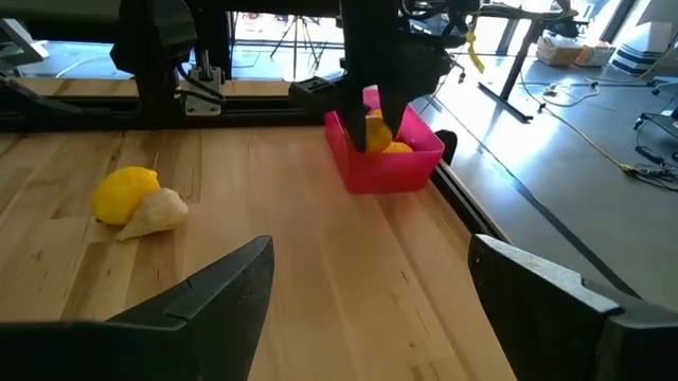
Work out how far the gripper fingertips are from the pink bin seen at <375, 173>. Answer in meters. Answer: 0.314
Would a 0.5 m advance of the TCP along its approach vector fall short of the yellow lemon seen at <377, 132>? Answer: No
